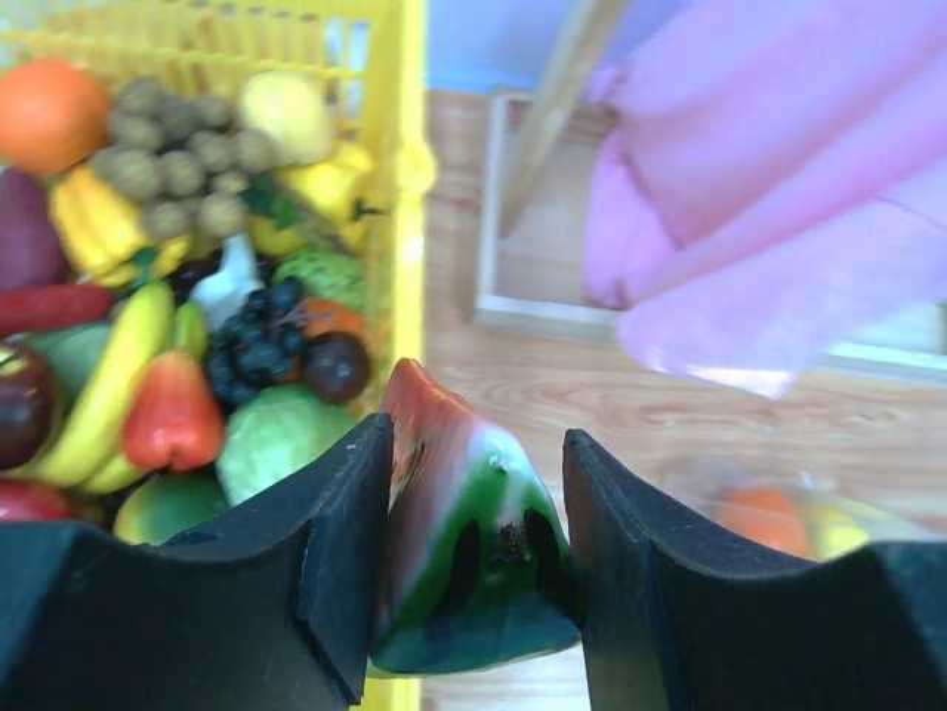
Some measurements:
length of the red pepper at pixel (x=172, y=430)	80mm
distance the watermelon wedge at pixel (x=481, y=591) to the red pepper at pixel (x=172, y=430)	321mm
